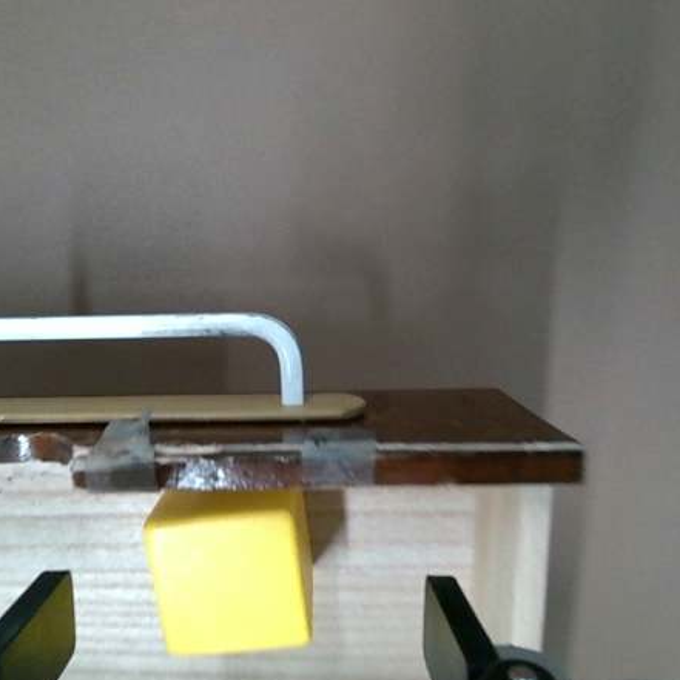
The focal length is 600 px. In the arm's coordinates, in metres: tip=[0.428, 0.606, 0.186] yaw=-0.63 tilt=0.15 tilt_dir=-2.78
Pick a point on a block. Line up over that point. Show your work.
Block: pixel (228, 571)
Going straight down, the gripper lands at: (264, 543)
Offset right in the image ~ -0.012 m
Offset up in the image ~ -0.010 m
Image right, in the arm's axes = (cos(yaw), sin(yaw)) = (cos(-0.63), sin(-0.63)) = (0.808, -0.589)
Image up, in the arm's axes = (-sin(yaw), cos(yaw)) = (0.589, 0.808)
Move = offset right * image right + offset up * image up = -0.012 * (0.808, -0.589) + (-0.010) * (0.589, 0.808) = (-0.016, -0.001) m
New position = tip + move = (0.428, 0.606) + (-0.016, -0.001) = (0.412, 0.605) m
Length of the move = sqrt((-0.016)**2 + (-0.001)**2) = 0.016 m
Lined up to begin with (within 0.02 m)? 0.016 < 0.02, so yes
